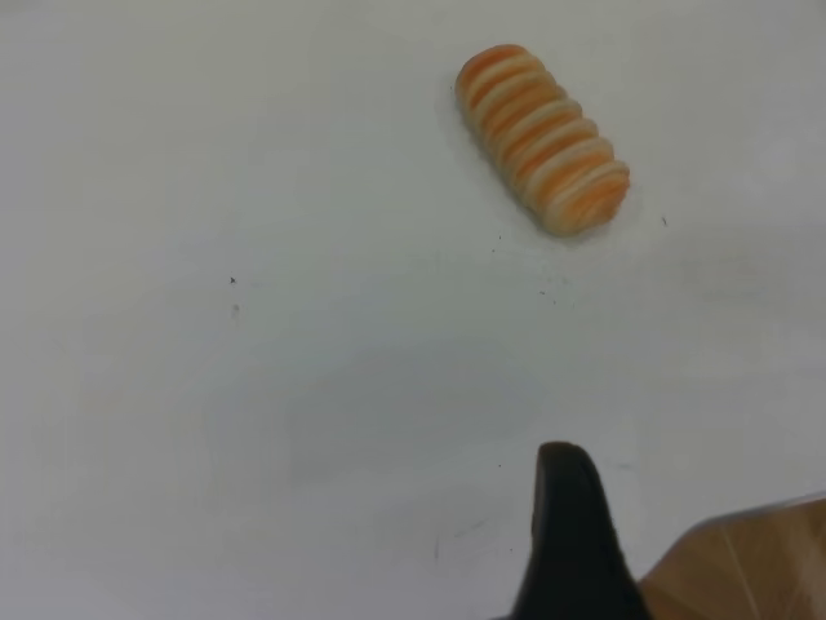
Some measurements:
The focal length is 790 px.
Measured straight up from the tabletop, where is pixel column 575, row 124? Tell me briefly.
Measured up from the tabletop, pixel column 575, row 124 is at 39 mm.
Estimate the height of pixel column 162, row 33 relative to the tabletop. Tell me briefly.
Pixel column 162, row 33 is 0 mm above the tabletop.
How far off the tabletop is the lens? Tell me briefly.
The lens's height over the tabletop is 425 mm.
